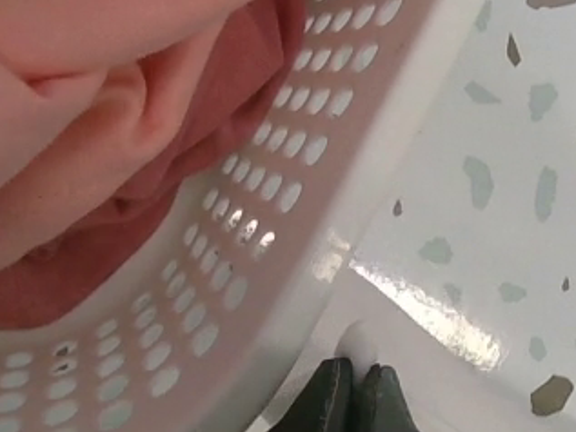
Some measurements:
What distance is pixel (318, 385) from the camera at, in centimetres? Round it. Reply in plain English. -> That's 12 centimetres.
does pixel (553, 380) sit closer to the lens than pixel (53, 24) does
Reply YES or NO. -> NO.
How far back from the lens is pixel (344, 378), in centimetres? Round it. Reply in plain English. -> About 13 centimetres.
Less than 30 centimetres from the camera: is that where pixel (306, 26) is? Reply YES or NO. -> YES.
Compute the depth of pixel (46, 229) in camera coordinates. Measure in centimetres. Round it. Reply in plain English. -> That's 16 centimetres.
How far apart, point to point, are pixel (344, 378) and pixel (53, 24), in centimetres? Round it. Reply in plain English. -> I'd say 8 centimetres.
